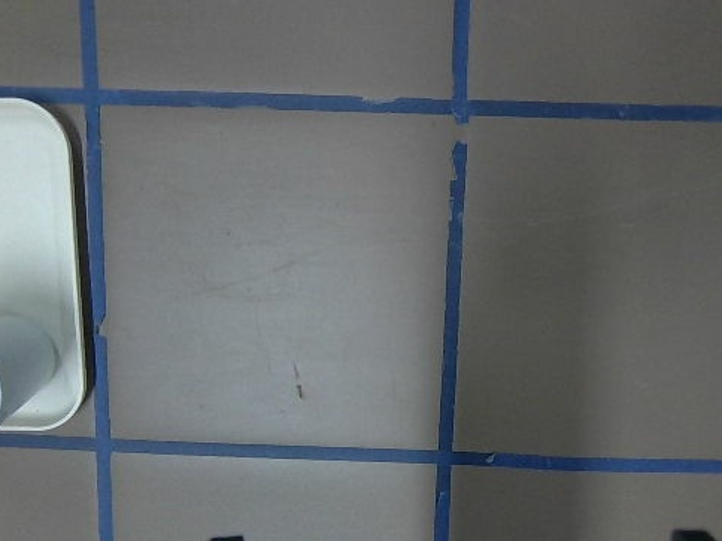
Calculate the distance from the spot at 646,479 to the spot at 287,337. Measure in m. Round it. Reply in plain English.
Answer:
From the spot at 646,479 to the spot at 287,337 it is 0.27 m.
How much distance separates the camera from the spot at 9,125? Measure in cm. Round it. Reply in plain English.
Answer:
In camera coordinates, the spot at 9,125 has a depth of 47 cm.
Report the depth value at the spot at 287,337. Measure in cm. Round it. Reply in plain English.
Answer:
From the viewpoint of this photo, the spot at 287,337 is 47 cm away.
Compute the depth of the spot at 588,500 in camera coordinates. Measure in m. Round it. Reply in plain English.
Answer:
The spot at 588,500 sits 0.47 m from the camera.
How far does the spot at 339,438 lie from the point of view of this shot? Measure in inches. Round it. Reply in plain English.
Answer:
The spot at 339,438 is at a depth of 19 in.
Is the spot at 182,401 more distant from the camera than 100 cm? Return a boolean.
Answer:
false
